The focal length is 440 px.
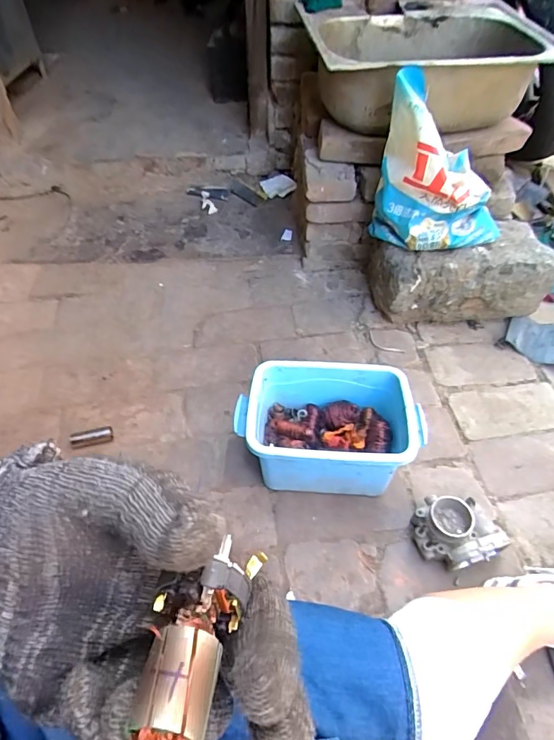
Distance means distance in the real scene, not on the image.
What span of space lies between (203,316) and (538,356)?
76.7 centimetres

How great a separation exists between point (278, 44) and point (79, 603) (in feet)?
4.329

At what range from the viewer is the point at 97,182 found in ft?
4.620

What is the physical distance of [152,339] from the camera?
1.027m

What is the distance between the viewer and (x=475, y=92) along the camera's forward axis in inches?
32.31

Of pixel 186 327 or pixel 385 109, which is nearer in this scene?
pixel 385 109

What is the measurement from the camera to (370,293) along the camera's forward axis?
3.529 ft

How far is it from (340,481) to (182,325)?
1.803ft

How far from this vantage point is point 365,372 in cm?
76.0

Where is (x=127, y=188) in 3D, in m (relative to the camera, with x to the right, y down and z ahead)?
(-0.483, -0.586, 1.412)

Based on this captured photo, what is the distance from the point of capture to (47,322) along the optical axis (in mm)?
1063

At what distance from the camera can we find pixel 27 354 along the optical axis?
1000mm

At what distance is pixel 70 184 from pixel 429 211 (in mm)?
1146

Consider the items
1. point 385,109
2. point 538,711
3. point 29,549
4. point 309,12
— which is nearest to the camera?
point 29,549

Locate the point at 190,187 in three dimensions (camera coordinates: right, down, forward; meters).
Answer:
(-0.276, -0.581, 1.395)

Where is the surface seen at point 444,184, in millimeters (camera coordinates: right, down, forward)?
(300, -332, 782)

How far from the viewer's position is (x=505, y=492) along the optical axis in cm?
76.6

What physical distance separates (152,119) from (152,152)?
259 millimetres

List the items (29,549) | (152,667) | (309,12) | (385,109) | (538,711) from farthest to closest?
1. (309,12)
2. (385,109)
3. (538,711)
4. (29,549)
5. (152,667)

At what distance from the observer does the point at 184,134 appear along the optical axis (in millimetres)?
1505

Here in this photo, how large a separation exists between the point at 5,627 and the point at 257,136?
1.447 m

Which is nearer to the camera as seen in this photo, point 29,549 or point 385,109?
point 29,549
